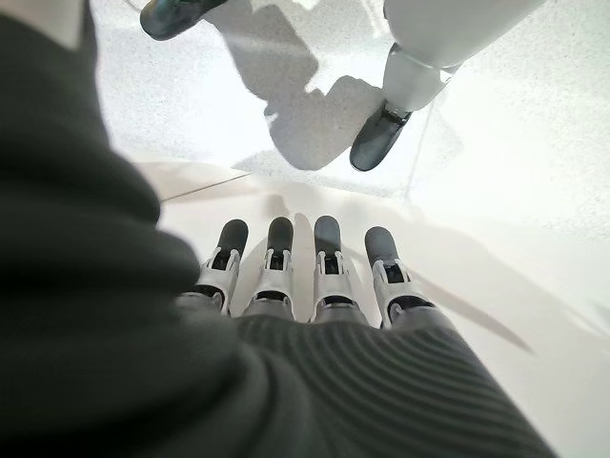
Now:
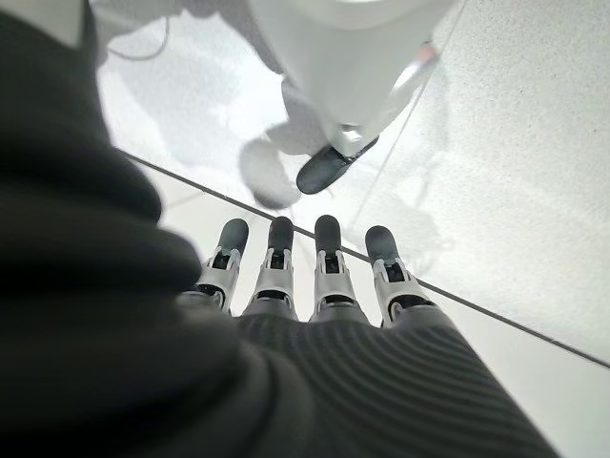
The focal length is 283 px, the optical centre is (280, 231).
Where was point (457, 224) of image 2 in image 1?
[525, 153]
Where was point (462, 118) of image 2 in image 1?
[504, 40]
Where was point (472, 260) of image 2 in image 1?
[549, 188]
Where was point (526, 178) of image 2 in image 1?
[584, 88]
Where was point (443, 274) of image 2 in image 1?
[521, 211]
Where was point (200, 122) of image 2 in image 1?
[230, 109]
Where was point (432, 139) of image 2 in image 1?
[478, 69]
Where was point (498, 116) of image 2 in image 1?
[539, 31]
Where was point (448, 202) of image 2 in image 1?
[510, 131]
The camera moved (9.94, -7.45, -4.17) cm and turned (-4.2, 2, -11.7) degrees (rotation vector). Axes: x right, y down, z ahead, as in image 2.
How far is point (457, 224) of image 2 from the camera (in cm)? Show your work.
Match in image 1: (525, 153)
Lens distortion: small
With the camera's turn undone = (525, 153) rotated by (4.2, -2, 11.7) degrees = (525, 183)
Parallax in x = 525 - 457 = 68 px
Pixels from centre = 525 - 280 = 245 px
Depth = (focal length * move right - pixels from centre * move ahead) / parallax = (283 * 9.94 - 245 * (-4.17)) / 68 = (2813.02 - (-1021.65)) / 68 = 3834.67 / 68 = 56.4 cm
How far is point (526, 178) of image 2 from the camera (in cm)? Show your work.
Match in image 1: (584, 88)
Lens distortion: too large to triangulate
Depth by eye ~ 51.4 cm
